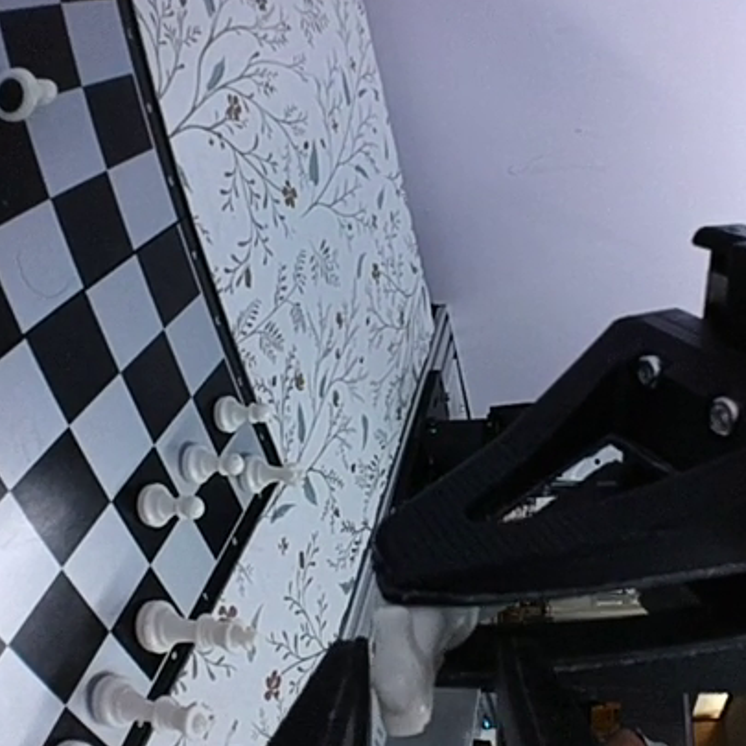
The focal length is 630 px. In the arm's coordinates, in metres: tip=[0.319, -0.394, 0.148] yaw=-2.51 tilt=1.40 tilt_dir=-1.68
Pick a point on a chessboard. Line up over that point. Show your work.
Chessboard: pixel (19, 415)
Spot straight below the gripper: (435, 664)
Offset right in the picture ≈ 0.013 m, after correcting for the viewing angle (in raw pixels, the point is left of the landing spot)
Offset up in the picture ≈ 0.052 m
Picture right, in the arm's axes = (cos(yaw), sin(yaw)) = (cos(-2.51), sin(-2.51)) = (-0.807, -0.590)
Picture up, in the arm's axes = (-sin(yaw), cos(yaw)) = (0.590, -0.807)
Move = offset right × picture right + offset up × picture up = 0.013 × (-0.807, -0.590) + 0.052 × (0.590, -0.807) = (0.020, -0.050) m
Goal = tip + move = (0.319, -0.394) + (0.020, -0.050) = (0.339, -0.444) m
Length of the move = √(0.020² + (-0.050)²) = 0.054 m
Lined up before moving (within 0.02 m)? 0.054 ≥ 0.02, so no
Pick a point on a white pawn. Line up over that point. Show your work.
White pawn: pixel (157, 507)
Spot straight below the gripper: (435, 664)
Offset right in the picture ≈ 0.075 m, after correcting for the viewing angle (in raw pixels, the point is left of the landing spot)
Offset up in the picture ≈ 0.035 m
Picture right, in the arm's axes = (cos(yaw), sin(yaw)) = (cos(-2.51), sin(-2.51)) = (-0.807, -0.590)
Picture up, in the arm's axes = (-sin(yaw), cos(yaw)) = (0.590, -0.807)
Move = offset right × picture right + offset up × picture up = 0.075 × (-0.807, -0.590) + 0.035 × (0.590, -0.807) = (-0.040, -0.072) m
Goal = tip + move = (0.319, -0.394) + (-0.040, -0.072) = (0.279, -0.466) m
Length of the move = √((-0.040)² + (-0.072)²) = 0.082 m
Lined up before moving (within 0.02 m)? 0.082 ≥ 0.02, so no
